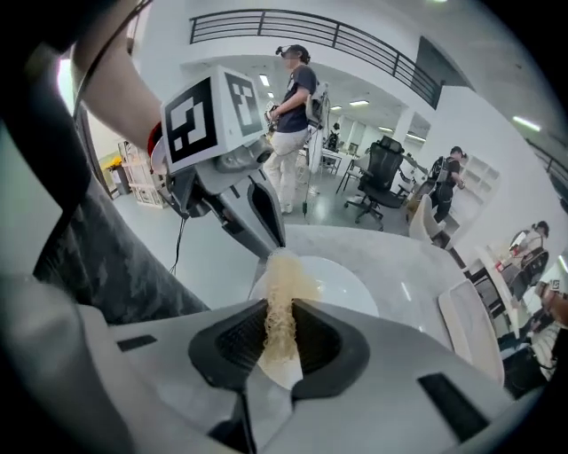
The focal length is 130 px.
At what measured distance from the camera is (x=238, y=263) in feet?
3.32

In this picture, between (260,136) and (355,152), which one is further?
(355,152)

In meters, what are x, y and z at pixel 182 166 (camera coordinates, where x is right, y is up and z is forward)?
(-0.077, 0.049, 0.082)

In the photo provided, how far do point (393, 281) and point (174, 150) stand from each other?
31.9 centimetres

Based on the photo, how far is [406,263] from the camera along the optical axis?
210 millimetres

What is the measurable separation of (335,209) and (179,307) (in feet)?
6.26

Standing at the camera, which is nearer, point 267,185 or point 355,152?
point 267,185

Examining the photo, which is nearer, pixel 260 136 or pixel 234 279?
pixel 260 136

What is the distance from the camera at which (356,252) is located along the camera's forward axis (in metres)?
0.21

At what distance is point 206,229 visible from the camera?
121.2 centimetres

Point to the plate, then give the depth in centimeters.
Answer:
[355, 284], 15.9 centimeters

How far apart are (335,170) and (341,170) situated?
0.517 ft

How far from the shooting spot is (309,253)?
199mm

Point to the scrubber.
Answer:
(283,297)

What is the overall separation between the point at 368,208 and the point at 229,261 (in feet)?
6.05

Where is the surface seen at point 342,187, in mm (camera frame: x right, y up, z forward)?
(1162, 863, 2462)

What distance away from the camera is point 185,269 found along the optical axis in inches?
35.17

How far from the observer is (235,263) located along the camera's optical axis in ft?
3.30

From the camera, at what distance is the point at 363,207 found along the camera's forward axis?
180.0cm
